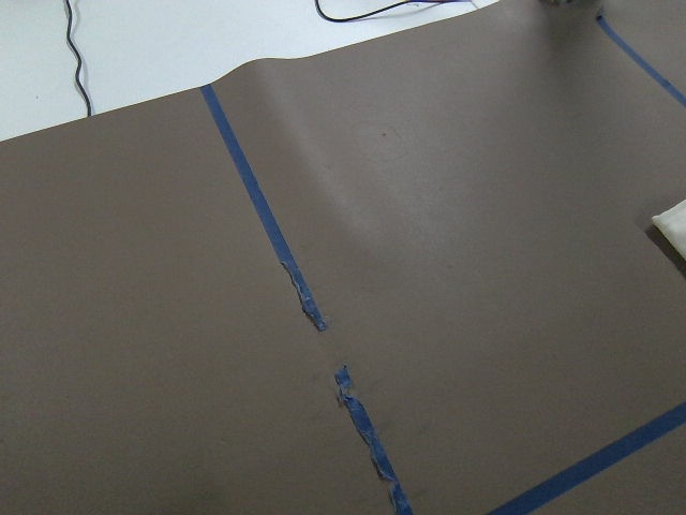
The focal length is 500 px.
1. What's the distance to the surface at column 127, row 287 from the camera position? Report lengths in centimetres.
Approx. 34.4 centimetres
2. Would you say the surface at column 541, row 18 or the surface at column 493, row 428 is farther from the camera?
The surface at column 541, row 18
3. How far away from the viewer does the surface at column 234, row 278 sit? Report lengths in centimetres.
Approx. 35.0 centimetres
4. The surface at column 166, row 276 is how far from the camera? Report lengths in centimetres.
Approx. 35.0 centimetres
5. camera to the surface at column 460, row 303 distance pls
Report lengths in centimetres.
Approx. 34.6 centimetres
